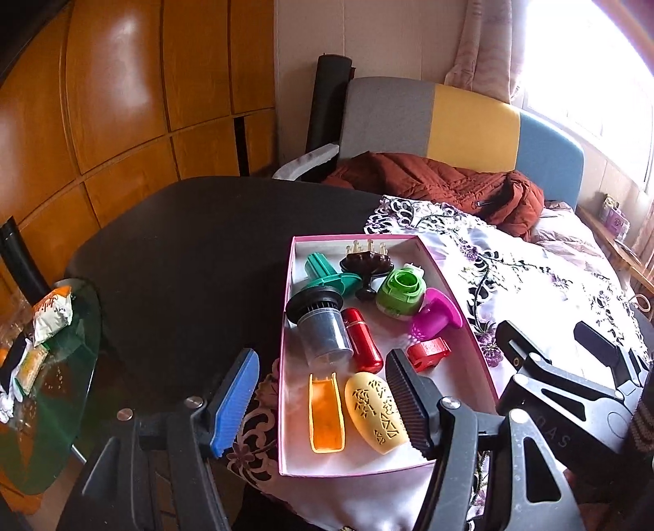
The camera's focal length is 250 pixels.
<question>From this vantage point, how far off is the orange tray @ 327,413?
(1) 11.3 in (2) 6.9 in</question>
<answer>(2) 6.9 in</answer>
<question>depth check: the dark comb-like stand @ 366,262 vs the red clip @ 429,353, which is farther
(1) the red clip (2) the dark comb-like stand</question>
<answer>(2) the dark comb-like stand</answer>
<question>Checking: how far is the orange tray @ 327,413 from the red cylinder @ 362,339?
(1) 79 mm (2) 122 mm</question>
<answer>(1) 79 mm</answer>
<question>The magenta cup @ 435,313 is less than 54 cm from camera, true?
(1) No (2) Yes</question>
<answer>(2) Yes</answer>
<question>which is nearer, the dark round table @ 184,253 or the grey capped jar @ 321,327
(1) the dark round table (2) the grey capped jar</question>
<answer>(2) the grey capped jar</answer>
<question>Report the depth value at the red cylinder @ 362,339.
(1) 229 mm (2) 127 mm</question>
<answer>(1) 229 mm</answer>
